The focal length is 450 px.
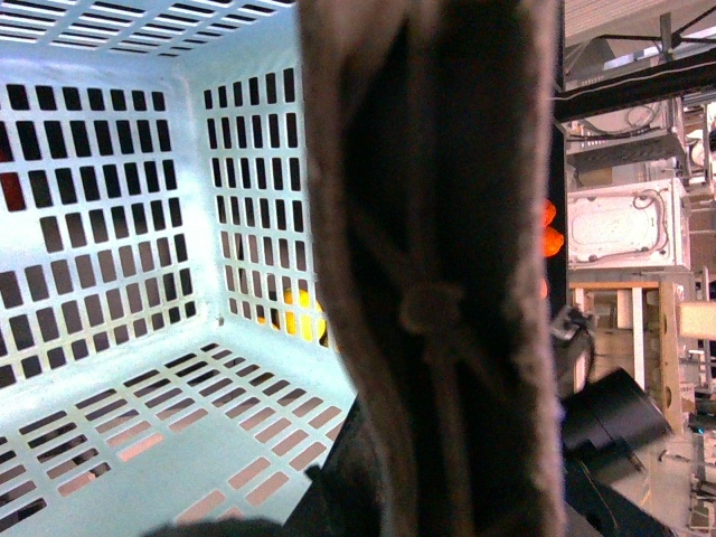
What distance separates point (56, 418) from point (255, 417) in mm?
126

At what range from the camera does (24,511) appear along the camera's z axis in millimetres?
221

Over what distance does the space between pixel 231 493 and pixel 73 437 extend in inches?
4.45

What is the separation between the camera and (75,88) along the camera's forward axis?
26.3 cm

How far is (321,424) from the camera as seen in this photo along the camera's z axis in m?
0.27

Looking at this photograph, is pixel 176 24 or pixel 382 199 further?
pixel 176 24

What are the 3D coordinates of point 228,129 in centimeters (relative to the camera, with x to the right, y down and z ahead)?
(-9.3, -10.5, 32.1)

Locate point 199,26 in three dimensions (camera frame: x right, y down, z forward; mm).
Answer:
(-82, -130, 231)

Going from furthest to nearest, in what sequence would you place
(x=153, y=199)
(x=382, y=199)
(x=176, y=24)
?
(x=153, y=199) → (x=176, y=24) → (x=382, y=199)

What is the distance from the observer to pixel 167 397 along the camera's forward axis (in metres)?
0.29

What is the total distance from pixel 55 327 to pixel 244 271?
0.13 m

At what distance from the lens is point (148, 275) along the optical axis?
320 millimetres

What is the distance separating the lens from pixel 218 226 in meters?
0.34

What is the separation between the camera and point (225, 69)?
283 millimetres

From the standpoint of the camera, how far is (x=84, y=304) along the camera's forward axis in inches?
11.51

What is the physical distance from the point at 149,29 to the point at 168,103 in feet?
0.25

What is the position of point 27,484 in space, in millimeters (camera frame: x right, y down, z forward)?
(-174, 111, 233)

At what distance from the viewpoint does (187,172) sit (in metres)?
0.33

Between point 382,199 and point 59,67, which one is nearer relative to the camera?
point 382,199

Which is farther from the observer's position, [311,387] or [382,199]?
[311,387]

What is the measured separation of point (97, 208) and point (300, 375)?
6.82 inches

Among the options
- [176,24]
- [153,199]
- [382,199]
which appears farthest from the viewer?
[153,199]

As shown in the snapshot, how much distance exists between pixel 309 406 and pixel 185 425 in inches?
3.01
